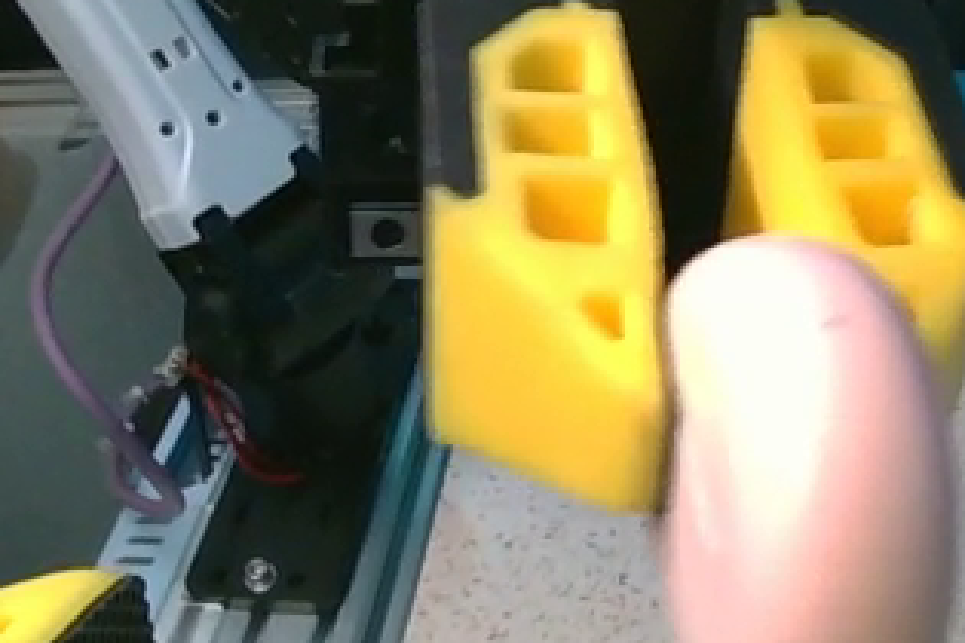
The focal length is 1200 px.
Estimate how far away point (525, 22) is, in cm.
15.6
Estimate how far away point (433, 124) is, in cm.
14.3
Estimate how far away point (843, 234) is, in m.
0.140
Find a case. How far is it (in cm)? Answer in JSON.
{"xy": [804, 482], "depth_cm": 10.2}
